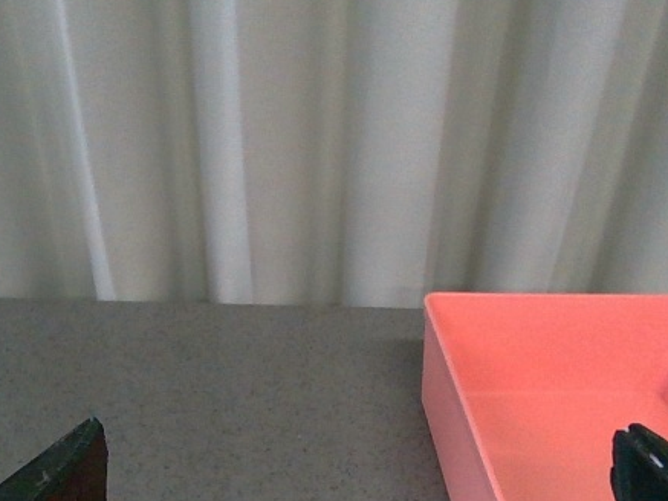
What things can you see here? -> A coral-pink bin, a speckled grey surface, pale curtains, and two dark gripper tips at the bottom edge.
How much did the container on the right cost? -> The photo doesn't show its price, so I can't tell.
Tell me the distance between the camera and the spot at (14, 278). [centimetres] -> Roughly 70.2 cm
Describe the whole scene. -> A coral-pink open container stands on the right side of a speckled grey surface, and it is partly cut off by the frame. Pale grey curtains hang across the background. Dark gripper tips poke in at the lower left and lower right, and the rest of the visible surface is clear.
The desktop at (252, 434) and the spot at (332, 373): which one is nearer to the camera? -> The desktop at (252, 434)
